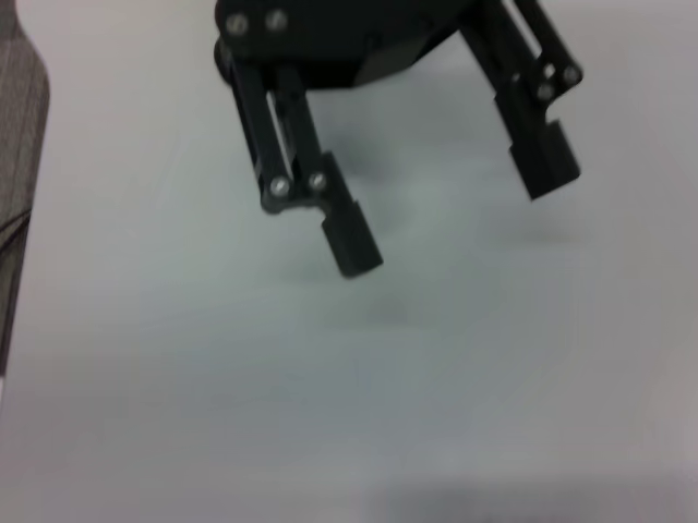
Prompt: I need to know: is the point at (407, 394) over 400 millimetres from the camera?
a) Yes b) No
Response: b) No

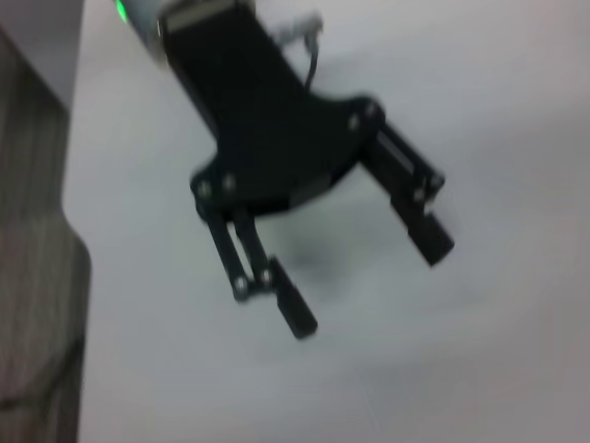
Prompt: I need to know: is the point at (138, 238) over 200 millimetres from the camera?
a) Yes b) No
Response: a) Yes

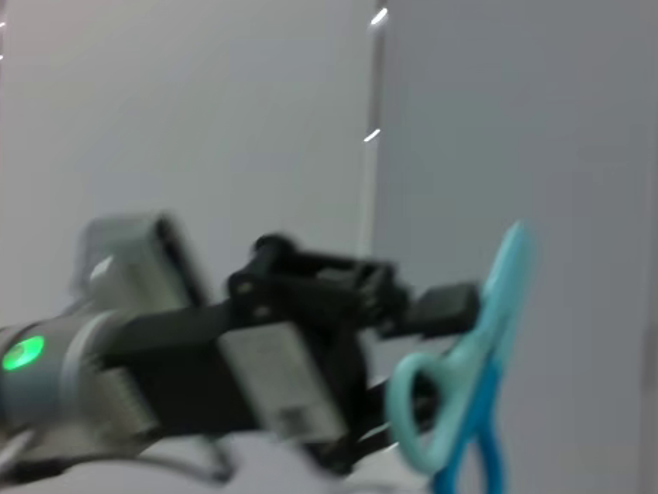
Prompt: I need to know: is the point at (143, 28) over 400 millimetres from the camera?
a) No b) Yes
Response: b) Yes

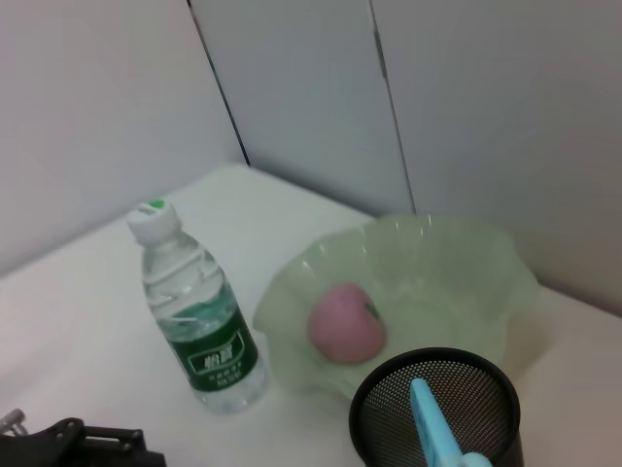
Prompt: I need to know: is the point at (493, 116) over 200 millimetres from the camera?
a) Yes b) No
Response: a) Yes

